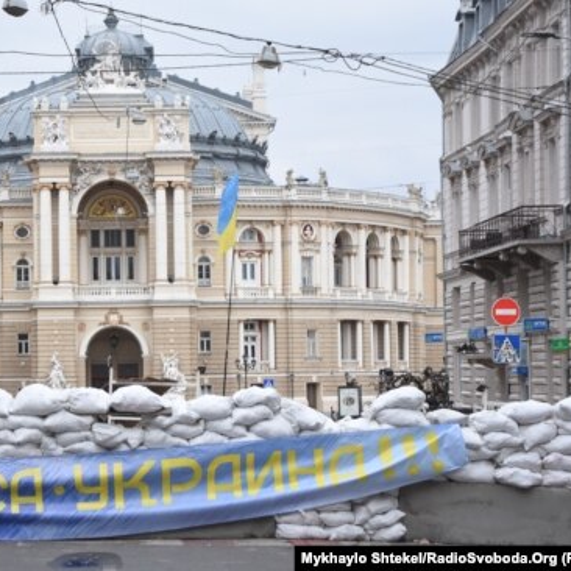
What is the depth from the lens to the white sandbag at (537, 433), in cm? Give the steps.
Edges: (522, 440), (557, 428)
Physical span across the view ≈ 33.9 cm
Span in the image = √((557 − 522)² + (440 − 428)²) = 37 px
Focal length ≈ 1470 px
Distance from the camera = focal length × physical span / span in the image = 1470 × 33.9 / 37 = 1346.8 cm
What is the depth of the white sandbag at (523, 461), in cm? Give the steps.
Edges: (502, 460), (541, 466)
Physical span across the view ≈ 36.0 cm
Span in the image = √((541 − 502)² + (466 − 460)²) = 39 px
Distance from the camera = focal length × physical span / span in the image = 1470 × 36.0 / 39 = 1356.9 cm
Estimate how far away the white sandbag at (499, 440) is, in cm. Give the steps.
Edges: (483, 440), (522, 440)
Physical span across the view ≈ 35.6 cm
Span in the image = 522 − 483 = 39 px
Distance from the camera = focal length × physical span / span in the image = 1470 × 35.6 / 39 = 1341.8 cm
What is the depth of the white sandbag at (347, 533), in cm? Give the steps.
Edges: (329, 533), (366, 533)
Physical span across the view ≈ 33.8 cm
Span in the image = 366 − 329 = 37 px
Distance from the camera = focal length × physical span / span in the image = 1470 × 33.8 / 37 = 1342.9 cm
